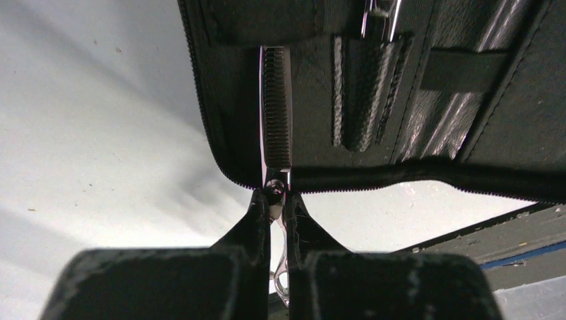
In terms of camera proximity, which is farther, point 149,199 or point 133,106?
point 149,199

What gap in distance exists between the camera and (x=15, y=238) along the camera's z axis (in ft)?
0.672

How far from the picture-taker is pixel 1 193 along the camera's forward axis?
172mm

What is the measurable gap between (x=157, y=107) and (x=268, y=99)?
57mm

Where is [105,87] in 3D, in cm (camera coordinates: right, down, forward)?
(-7.9, -3.2, 12.6)

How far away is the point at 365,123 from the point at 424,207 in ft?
0.324

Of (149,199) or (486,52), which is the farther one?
(149,199)

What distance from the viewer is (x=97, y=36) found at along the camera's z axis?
111 millimetres

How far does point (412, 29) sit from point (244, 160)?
9.2cm

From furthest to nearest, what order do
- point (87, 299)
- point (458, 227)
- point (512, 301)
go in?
1. point (512, 301)
2. point (458, 227)
3. point (87, 299)

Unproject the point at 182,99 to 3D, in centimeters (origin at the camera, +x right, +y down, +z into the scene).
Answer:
(-4.7, -2.8, 13.1)

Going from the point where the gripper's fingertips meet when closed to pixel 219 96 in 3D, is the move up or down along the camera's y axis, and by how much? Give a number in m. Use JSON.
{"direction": "up", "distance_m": 0.046}

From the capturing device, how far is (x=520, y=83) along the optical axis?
11.2 cm

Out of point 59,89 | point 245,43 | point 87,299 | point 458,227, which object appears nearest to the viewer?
point 87,299

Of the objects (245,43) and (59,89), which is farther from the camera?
(59,89)

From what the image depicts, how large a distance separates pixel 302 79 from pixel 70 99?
0.105 m

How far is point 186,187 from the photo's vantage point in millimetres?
172

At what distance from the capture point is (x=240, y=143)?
0.139 meters

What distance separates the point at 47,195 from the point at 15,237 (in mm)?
67

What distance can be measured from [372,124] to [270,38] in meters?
0.057

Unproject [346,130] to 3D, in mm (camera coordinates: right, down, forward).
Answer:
(28, -14, 133)

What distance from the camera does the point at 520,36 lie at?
10.3 cm

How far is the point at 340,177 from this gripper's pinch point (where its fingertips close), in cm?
3.3

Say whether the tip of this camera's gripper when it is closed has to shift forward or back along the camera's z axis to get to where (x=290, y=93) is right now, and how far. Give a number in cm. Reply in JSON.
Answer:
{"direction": "back", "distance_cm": 3.6}

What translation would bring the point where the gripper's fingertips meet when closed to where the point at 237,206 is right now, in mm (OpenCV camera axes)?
(-29, 11, 36)

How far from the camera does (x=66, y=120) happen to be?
0.449 feet

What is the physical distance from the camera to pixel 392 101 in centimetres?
12.3
